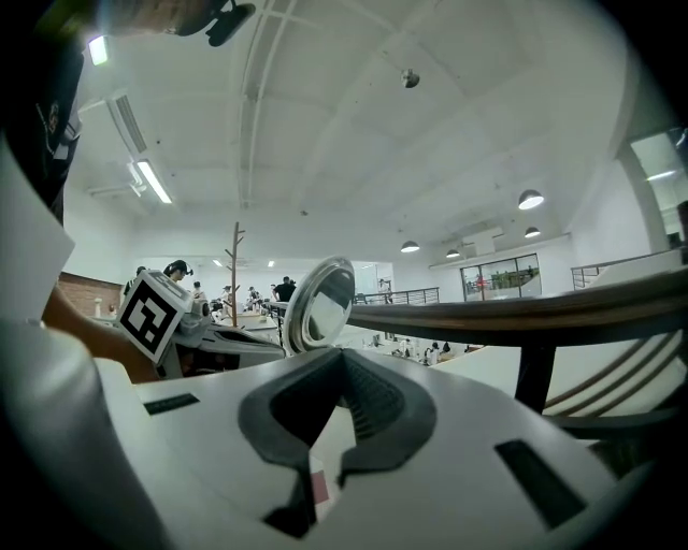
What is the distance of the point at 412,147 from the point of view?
2488 mm

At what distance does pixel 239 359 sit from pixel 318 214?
459.8cm

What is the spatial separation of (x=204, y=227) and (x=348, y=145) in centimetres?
404.7

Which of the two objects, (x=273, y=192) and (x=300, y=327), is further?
(x=273, y=192)

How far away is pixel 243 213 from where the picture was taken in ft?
12.192

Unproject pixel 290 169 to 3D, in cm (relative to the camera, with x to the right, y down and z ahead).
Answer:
(-111.5, -207.2, 287.9)

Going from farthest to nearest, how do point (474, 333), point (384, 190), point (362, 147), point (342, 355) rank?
point (384, 190) → point (362, 147) → point (474, 333) → point (342, 355)

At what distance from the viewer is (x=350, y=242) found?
15.587 feet

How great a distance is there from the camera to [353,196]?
12.858 feet

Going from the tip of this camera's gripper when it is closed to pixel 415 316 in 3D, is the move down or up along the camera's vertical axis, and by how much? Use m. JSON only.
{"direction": "down", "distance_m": 0.053}

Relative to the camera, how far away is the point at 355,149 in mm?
2596

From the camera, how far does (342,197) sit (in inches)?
155.29

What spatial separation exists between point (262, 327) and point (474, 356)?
2.382 m

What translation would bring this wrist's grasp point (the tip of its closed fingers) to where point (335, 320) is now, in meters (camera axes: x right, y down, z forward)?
(-0.007, 0.015, 0.112)

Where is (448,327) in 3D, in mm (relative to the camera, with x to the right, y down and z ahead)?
(204, 111, 280)

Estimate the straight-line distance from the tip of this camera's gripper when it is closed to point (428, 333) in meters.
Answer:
0.304

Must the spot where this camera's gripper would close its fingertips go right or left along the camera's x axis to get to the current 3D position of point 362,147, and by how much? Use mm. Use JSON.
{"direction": "right", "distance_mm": 320}

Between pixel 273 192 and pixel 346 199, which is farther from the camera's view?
pixel 346 199

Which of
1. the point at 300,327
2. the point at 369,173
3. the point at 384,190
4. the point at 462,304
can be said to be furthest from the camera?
the point at 384,190

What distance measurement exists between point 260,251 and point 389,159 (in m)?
3.812

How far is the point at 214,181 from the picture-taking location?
100.16 inches

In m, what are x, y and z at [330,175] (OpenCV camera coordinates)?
(-0.331, -2.082, 3.219)

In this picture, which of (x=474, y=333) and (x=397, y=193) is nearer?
(x=474, y=333)

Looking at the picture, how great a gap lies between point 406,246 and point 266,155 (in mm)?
3929

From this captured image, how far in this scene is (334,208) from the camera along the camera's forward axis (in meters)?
4.426

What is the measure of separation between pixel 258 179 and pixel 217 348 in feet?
12.822

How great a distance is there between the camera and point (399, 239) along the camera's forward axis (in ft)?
17.068
